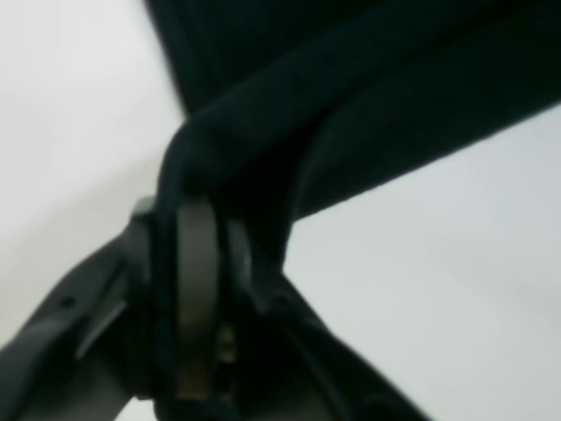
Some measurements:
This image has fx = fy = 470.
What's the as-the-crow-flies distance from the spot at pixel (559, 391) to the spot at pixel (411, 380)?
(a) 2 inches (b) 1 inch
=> a
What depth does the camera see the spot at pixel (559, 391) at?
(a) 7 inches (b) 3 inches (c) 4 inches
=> a
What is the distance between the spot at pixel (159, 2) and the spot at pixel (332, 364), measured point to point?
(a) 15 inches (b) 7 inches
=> b
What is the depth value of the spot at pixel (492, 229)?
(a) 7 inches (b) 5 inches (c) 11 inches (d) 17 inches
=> a
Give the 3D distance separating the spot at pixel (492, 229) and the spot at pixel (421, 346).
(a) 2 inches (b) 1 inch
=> a
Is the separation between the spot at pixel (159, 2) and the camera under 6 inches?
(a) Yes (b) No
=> b
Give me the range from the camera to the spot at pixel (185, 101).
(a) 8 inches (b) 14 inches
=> a
